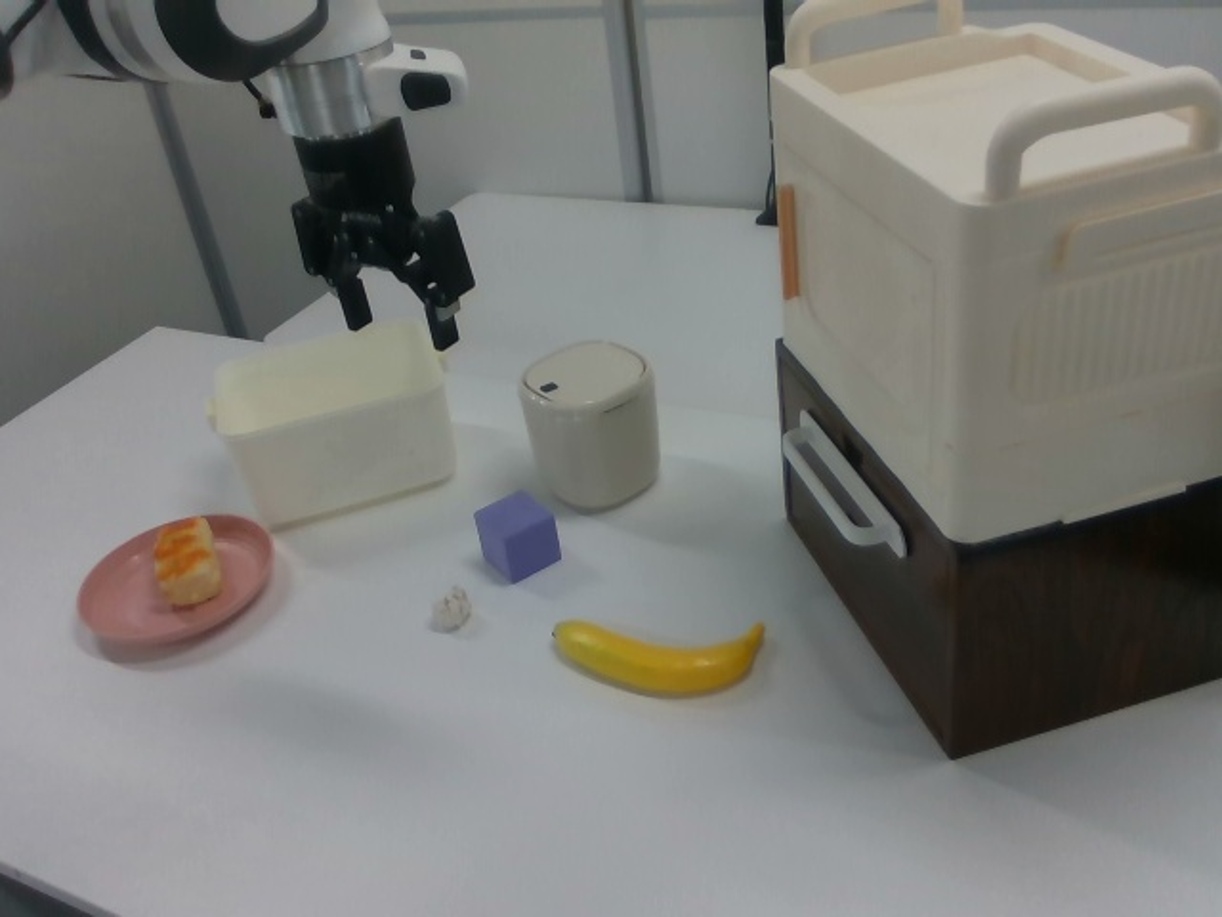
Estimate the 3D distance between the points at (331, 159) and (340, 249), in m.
0.087
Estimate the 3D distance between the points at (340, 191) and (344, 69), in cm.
8.3
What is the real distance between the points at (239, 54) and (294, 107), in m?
0.090
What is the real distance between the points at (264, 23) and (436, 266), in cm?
19.8
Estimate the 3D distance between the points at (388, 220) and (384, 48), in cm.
11.5
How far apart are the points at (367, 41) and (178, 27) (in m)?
0.136
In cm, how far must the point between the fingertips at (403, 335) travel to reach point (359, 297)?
5.0
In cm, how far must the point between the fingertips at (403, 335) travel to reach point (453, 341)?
5.4
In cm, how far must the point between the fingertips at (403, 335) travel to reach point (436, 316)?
5.6
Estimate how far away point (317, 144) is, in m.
0.802
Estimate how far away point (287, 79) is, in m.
0.746
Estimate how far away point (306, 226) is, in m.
0.867
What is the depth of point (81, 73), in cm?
72.2
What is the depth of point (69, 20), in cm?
68.6
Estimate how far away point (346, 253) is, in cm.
84.8
